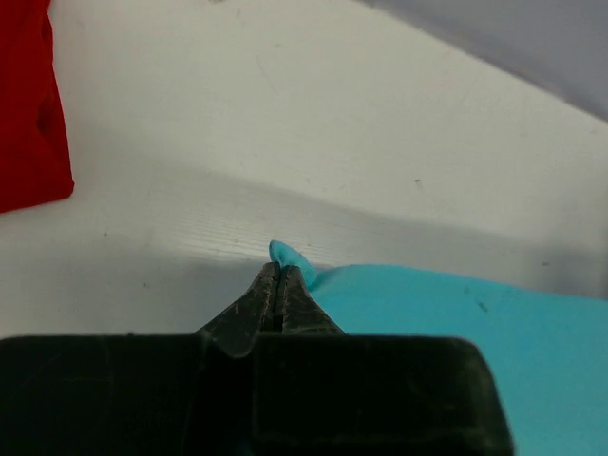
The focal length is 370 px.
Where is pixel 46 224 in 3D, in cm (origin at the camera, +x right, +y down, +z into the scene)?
(-19.3, -0.5, 28.4)

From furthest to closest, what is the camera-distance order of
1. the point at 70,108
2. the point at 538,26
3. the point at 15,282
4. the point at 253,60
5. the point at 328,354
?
the point at 538,26 → the point at 253,60 → the point at 70,108 → the point at 15,282 → the point at 328,354

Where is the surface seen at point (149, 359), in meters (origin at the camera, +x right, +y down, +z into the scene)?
(-0.013, 0.012, 0.034)

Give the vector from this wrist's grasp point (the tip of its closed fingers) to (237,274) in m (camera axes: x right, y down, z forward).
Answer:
(-0.047, 0.021, 0.182)

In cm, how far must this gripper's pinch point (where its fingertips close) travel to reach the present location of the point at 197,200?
19.8

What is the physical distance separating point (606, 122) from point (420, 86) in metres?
0.321

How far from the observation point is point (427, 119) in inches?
16.53

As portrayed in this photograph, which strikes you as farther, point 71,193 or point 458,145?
point 458,145

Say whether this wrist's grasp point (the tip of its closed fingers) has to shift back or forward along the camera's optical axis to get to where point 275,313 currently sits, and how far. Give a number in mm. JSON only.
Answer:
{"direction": "back", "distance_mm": 54}

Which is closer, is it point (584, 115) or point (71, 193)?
point (71, 193)

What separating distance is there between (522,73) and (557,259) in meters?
0.241

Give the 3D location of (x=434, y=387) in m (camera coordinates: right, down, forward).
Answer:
(0.012, 0.013, 0.032)

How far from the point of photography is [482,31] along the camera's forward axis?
0.412m

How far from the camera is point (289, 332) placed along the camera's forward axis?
8.1 centimetres

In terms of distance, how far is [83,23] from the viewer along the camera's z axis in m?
0.305

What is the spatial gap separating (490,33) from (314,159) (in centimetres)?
25.2

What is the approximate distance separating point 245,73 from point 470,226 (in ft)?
0.976

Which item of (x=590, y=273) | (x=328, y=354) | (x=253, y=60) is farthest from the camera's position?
(x=590, y=273)

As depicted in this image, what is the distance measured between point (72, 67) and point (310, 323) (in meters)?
0.321

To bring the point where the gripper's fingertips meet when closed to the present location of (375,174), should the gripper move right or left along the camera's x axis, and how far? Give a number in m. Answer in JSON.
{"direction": "right", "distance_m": 0.088}

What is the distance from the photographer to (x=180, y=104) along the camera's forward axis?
32.6cm

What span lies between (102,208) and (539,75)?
0.521m

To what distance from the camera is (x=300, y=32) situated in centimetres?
37.3

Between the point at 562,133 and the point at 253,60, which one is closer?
the point at 253,60

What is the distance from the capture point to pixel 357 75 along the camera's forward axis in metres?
0.393

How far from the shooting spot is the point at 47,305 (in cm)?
28.0

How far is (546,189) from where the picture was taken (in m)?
0.477
